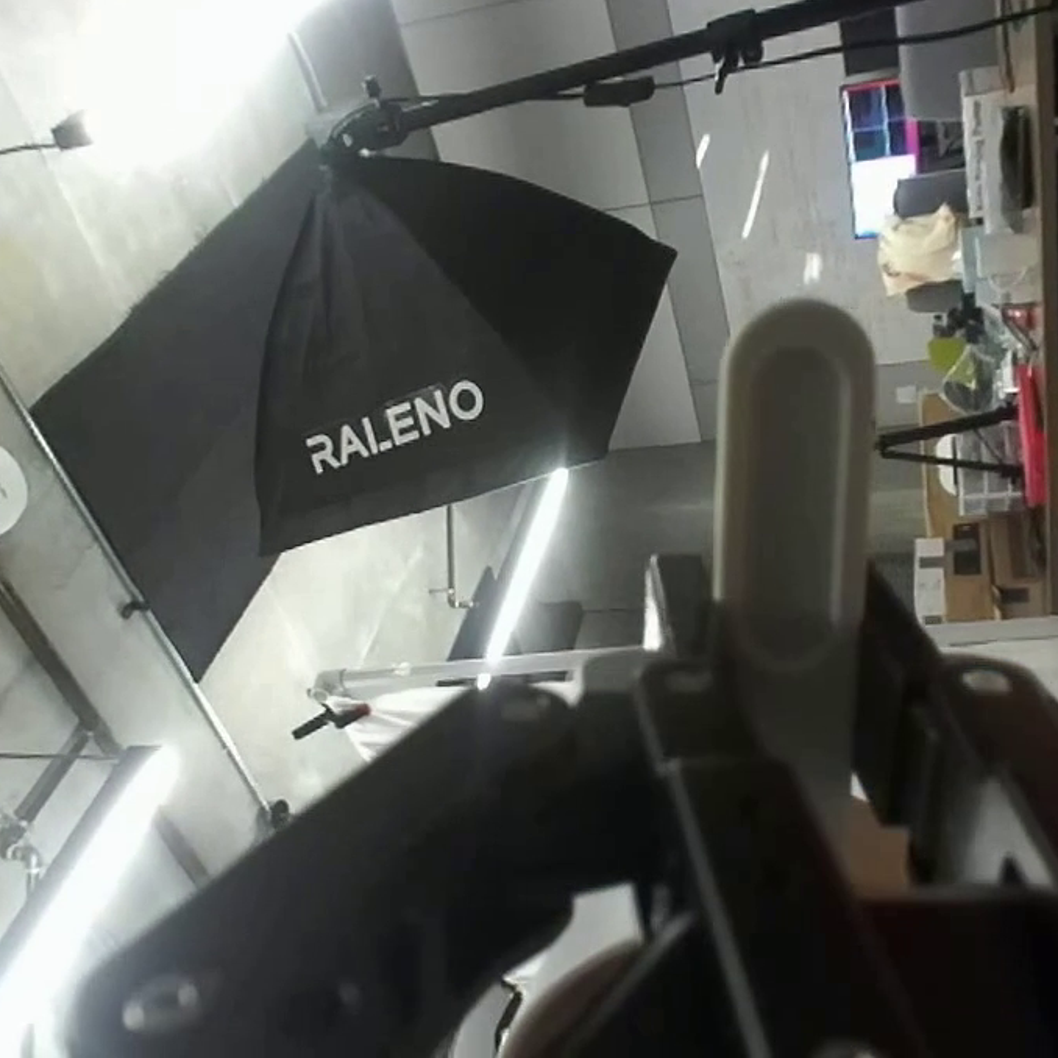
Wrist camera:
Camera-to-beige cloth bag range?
Around 340.7 cm.
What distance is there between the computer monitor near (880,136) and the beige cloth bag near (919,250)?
Around 208.4 cm.
